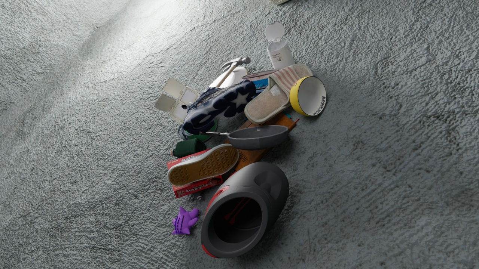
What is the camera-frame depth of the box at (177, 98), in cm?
134.5
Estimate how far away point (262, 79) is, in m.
1.154
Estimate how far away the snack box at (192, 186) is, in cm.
111.2
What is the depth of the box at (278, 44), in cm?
119.1
